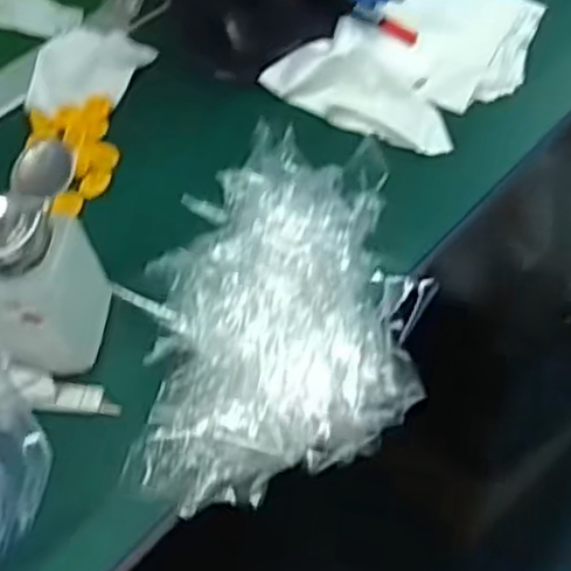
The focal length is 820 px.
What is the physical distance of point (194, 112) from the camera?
0.573m

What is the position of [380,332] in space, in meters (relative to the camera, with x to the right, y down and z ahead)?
(0.047, 0.022, 0.415)

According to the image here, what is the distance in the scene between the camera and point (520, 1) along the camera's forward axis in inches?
23.88

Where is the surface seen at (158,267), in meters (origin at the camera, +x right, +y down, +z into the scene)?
(-0.069, -0.010, 0.450)

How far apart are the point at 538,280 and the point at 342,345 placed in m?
0.338

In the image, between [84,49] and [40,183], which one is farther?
[84,49]

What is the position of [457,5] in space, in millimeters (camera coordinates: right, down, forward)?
(131, -214, 603)

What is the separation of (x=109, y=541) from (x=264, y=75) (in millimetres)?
318

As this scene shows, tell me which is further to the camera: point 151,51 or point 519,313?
point 519,313

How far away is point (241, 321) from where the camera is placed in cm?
41.7

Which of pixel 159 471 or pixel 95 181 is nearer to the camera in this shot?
pixel 159 471

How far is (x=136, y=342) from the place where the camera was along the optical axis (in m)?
0.466

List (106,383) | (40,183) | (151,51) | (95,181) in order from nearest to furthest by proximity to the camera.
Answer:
(40,183)
(106,383)
(95,181)
(151,51)

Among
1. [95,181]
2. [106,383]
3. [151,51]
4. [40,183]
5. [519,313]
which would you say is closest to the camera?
[40,183]

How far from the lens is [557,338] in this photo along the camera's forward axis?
0.688m

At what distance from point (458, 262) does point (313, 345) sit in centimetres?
32.9

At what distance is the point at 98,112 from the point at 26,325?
0.655 feet

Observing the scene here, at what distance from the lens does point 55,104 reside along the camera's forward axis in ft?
1.891

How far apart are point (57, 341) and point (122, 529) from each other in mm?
101

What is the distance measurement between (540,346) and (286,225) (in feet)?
1.158

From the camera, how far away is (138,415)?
17.79 inches

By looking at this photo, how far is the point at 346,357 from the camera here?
408mm

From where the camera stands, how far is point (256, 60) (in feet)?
1.917
